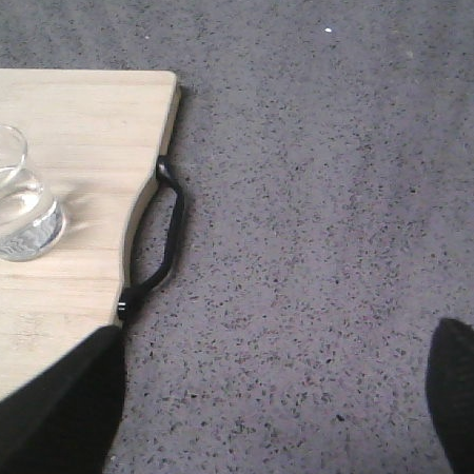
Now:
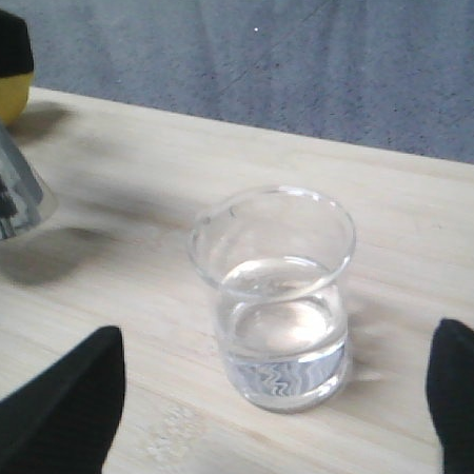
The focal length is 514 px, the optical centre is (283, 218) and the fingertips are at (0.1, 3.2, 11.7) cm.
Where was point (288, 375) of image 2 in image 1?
[27, 238]
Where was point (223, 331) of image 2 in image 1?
out of view
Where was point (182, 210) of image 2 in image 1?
out of view
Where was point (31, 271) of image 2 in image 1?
out of view
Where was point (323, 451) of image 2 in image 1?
[56, 271]
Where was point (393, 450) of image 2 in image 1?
[96, 258]
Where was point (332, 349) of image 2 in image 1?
[48, 214]
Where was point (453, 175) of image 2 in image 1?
[132, 81]
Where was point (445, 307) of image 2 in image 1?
[127, 174]
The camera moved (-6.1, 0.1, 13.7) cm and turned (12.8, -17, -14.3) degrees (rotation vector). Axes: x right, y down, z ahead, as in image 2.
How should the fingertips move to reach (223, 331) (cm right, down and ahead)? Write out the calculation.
Match in image 1: out of view, so can't triangulate
Depth by eye ≈ 18.8 cm
Right of the camera = (x − centre x) × depth / focal length = (223 − 283) × 18.8 / 514 = -2.2 cm
Down from the camera = (y − centre y) × depth / focal length = (331 − 218) × 18.8 / 514 = 4.1 cm
Offset = (right, down, depth) − fingertips = (-2.2, 4.1, 18.8) − (0.1, 3.2, 11.7) = (-2.3, 0.9, 7.1) cm
Between the fingers? no
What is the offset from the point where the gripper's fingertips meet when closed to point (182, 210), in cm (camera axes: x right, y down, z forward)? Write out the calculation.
Match in image 1: out of view, so can't triangulate
Depth by eye ≈ 25.9 cm
Right of the camera = (x − centre x) × depth / focal length = (182 − 283) × 25.9 / 514 = -5.1 cm
Down from the camera = (y − centre y) × depth / focal length = (210 − 218) × 25.9 / 514 = -0.4 cm
Offset = (right, down, depth) − fingertips = (-5.1, -0.4, 25.9) − (0.1, 3.2, 11.7) = (-5.2, -3.6, 14.2) cm
Between the fingers? no
